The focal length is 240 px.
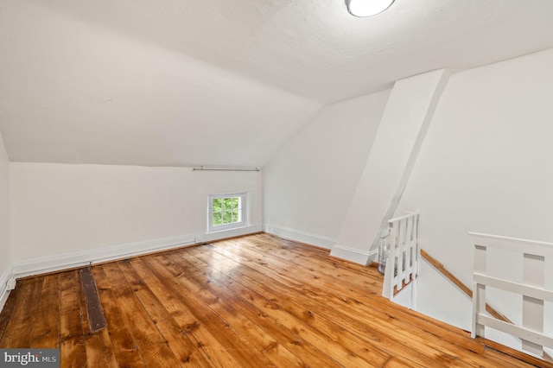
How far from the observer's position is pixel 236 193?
14.0ft

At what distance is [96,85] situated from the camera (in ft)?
6.60

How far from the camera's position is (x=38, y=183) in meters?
2.58

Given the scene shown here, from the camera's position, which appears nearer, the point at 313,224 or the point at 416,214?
the point at 416,214

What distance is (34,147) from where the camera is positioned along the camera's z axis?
2.39 metres

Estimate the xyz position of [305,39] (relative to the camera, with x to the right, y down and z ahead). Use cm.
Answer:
(21, -107, 176)

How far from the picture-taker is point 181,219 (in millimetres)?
3594

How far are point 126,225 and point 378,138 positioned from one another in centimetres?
332

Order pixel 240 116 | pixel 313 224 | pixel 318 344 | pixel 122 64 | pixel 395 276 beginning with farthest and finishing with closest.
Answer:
pixel 313 224, pixel 240 116, pixel 395 276, pixel 122 64, pixel 318 344

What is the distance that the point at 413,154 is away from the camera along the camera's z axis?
2.55 m

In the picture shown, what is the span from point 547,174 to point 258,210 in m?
3.67

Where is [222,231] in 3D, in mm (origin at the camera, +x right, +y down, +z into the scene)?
(-906, 804, 4000)

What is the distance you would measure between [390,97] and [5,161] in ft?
13.0

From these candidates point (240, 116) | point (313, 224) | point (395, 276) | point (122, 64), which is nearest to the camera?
point (122, 64)

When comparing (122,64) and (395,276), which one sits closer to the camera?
(122,64)

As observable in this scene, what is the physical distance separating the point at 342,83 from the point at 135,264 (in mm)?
3215

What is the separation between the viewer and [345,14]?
58.4 inches

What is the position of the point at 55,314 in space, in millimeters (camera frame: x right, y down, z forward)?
(-1731, 1026, 1869)

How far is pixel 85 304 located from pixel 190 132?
1977 mm

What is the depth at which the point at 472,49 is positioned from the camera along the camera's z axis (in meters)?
1.92

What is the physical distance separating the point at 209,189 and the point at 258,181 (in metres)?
1.00

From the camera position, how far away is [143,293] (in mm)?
2199
